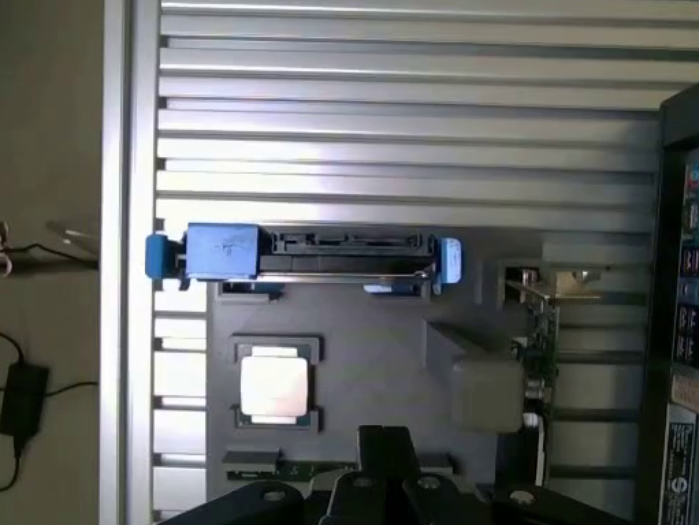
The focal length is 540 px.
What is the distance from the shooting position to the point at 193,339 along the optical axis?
360 millimetres

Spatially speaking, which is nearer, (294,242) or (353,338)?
(294,242)

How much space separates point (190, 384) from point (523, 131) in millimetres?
277

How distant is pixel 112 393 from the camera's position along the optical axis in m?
0.357

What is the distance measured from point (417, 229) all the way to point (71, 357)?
1.103m

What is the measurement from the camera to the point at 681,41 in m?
0.356

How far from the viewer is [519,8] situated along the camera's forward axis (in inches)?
14.07

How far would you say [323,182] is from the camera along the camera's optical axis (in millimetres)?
358

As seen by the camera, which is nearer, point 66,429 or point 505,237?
point 505,237

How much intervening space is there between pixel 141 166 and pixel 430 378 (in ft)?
0.779

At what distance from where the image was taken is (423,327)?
0.349 metres

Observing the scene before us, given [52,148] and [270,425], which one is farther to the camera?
[52,148]

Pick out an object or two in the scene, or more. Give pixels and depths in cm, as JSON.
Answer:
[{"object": "ram", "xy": [293, 472], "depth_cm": 34.3}]

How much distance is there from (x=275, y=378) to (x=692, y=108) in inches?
11.49

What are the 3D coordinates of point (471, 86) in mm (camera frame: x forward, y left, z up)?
(358, -79, 115)

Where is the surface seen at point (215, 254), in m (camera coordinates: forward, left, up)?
(0.195, 0.049, 0.003)

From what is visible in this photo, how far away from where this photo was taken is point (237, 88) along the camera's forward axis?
0.359 m

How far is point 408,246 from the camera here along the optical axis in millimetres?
200
